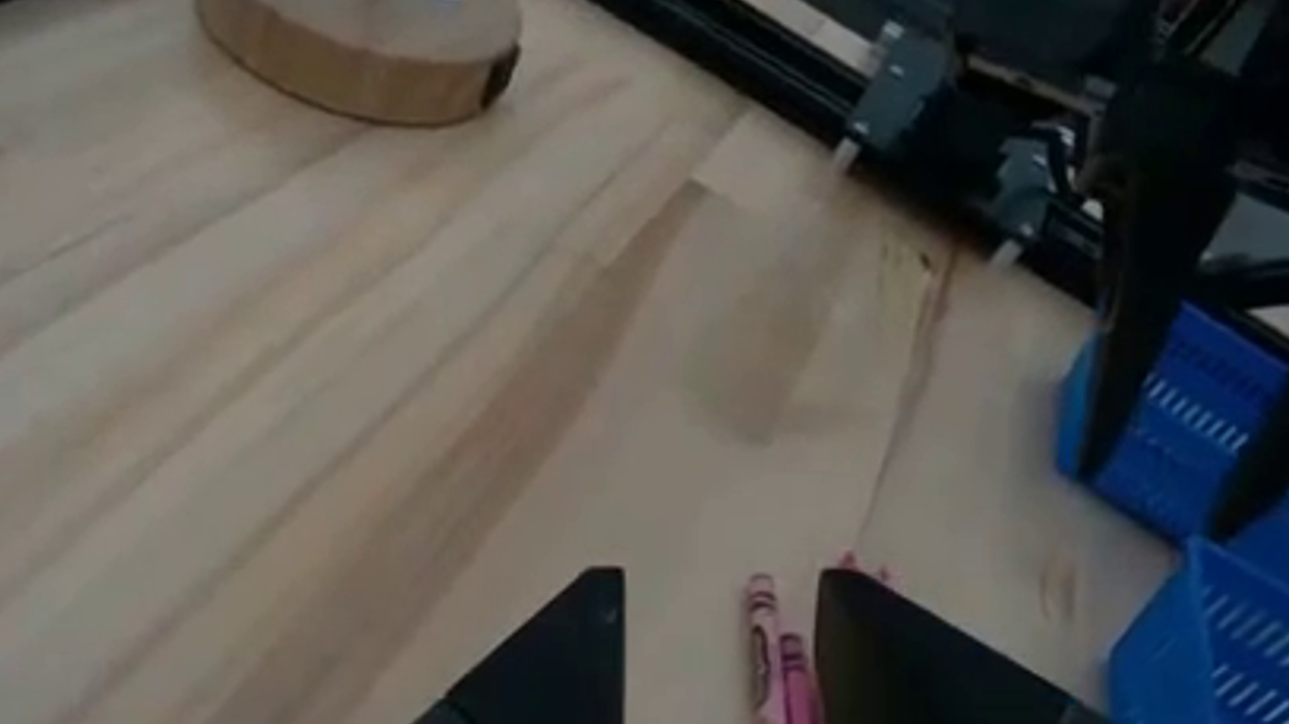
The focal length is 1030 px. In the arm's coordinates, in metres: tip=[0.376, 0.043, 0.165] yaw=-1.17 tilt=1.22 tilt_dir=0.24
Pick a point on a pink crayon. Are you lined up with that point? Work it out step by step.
Pink crayon: at (766, 627)
Going straight down, the gripper lands: below the picture
Error right in the picture ≈ 0.099 m
Error up in the picture ≈ 0.135 m
Picture right, in the arm's axes = (cos(yaw), sin(yaw)) = (cos(-1.17), sin(-1.17)) = (0.390, -0.921)
Picture up, in the arm's axes = (-sin(yaw), cos(yaw)) = (0.921, 0.390)
Move = error right × picture right + error up × picture up = 0.099 × (0.390, -0.921) + 0.135 × (0.921, 0.390) = (0.163, -0.039) m
New position = tip + move = (0.376, 0.043) + (0.163, -0.039) = (0.539, 0.004) m
Length of the move = √(0.163² + (-0.039)²) = 0.168 m
Lined up (within 0.02 m)? 0.168 ≥ 0.02, so no
